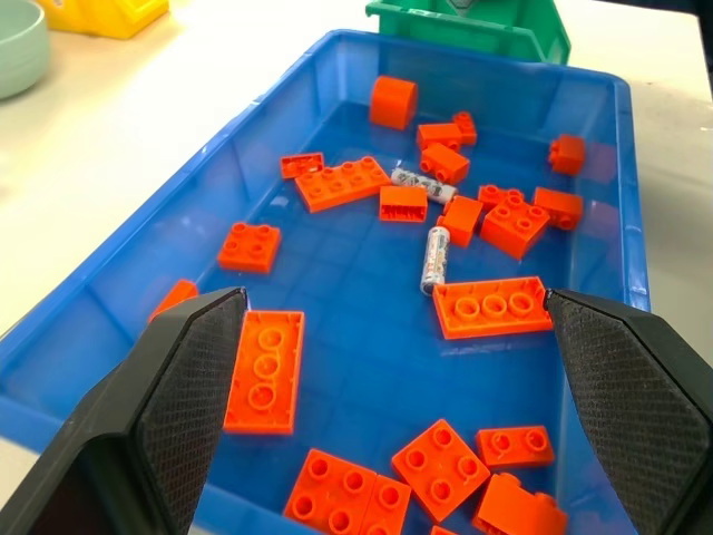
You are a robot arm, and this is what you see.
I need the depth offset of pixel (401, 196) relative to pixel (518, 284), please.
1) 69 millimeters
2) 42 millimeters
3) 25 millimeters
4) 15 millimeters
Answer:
2)
